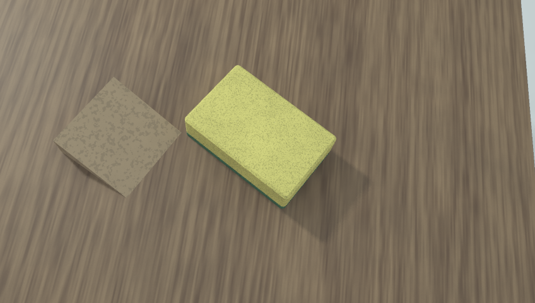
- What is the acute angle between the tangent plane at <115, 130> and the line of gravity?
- 72 deg.
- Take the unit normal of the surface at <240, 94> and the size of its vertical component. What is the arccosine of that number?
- 0 deg.
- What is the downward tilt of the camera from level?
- 68 deg.
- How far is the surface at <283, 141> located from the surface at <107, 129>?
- 15 cm.
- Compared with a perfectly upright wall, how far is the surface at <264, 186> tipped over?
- 1 deg.
